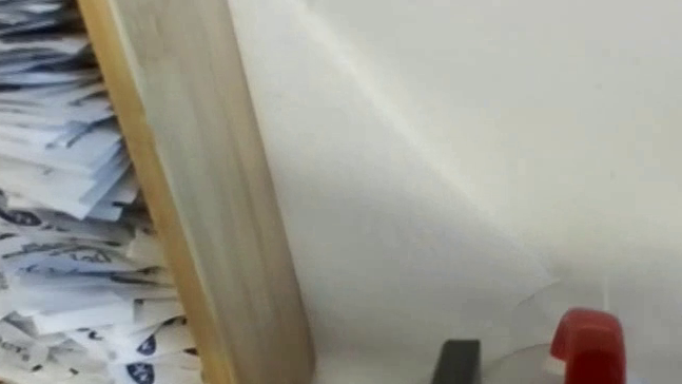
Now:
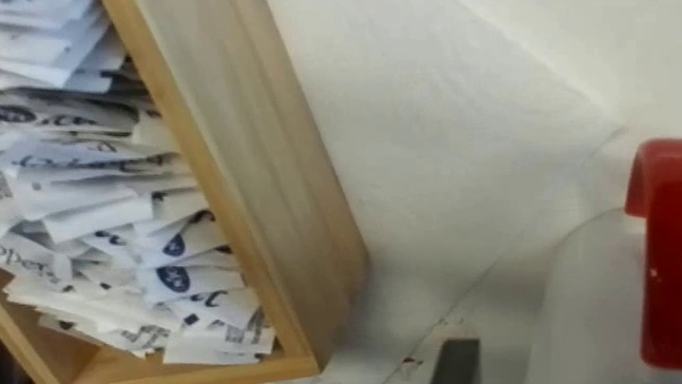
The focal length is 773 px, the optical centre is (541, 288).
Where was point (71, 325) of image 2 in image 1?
out of view
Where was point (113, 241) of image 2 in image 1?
[91, 335]
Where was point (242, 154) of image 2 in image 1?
[223, 276]
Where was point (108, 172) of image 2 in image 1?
[100, 281]
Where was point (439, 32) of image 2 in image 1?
[408, 183]
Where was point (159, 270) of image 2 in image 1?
[129, 366]
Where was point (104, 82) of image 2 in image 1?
[116, 211]
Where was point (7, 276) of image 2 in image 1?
out of view
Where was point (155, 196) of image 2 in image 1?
[137, 302]
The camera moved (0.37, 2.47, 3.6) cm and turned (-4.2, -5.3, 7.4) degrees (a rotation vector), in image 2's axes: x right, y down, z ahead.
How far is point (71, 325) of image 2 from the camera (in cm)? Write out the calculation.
In image 1: out of view, so can't triangulate
Estimated depth ≈ 23.6 cm
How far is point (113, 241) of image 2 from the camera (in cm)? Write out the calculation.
In image 1: (91, 335)
Lens distortion: small
Without the rotation = (91, 335) rotated by (4.2, 5.3, -7.4) degrees = (189, 328)
Shift in y = 328 − 241 = 87 px
Pixels from centre = 328 − 288 = 40 px
Depth = (focal length × move down − pixels from centre × move ahead) / shift = (773 × 2.47 − 40 × 3.6) / 87 = (1909.31 − 144) / 87 = 1765.31 / 87 = 20.3 cm
